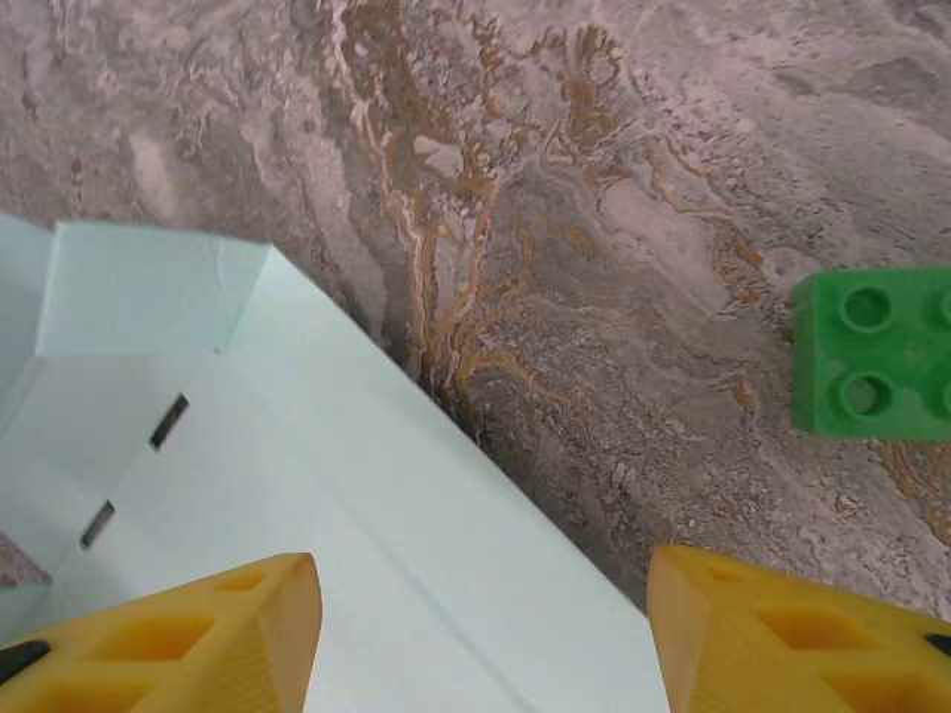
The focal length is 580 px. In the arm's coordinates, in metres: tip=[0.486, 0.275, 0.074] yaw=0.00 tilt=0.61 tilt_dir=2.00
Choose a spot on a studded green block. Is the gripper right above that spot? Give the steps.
Studded green block: pixel (870, 327)
Going straight down, the gripper lands at: (539, 523)
Error right in the picture ≈ 0.067 m
Error up in the picture ≈ 0.041 m
Picture right, in the arm's axes = (cos(yaw), sin(yaw)) = (cos(0.00), sin(0.00)) = (1.000, 0.000)
Picture up, in the arm's axes = (-sin(yaw), cos(yaw)) = (0.000, 1.000)
Move = error right × picture right + error up × picture up = 0.067 × (1.000, 0.000) + 0.041 × (0.000, 1.000) = (0.067, 0.041) m
Target = tip + move = (0.486, 0.275) + (0.067, 0.041) = (0.553, 0.316) m
Distance to move = √(0.067² + 0.041²) = 0.079 m
Lined up (within 0.02 m)? 0.079 ≥ 0.02, so no
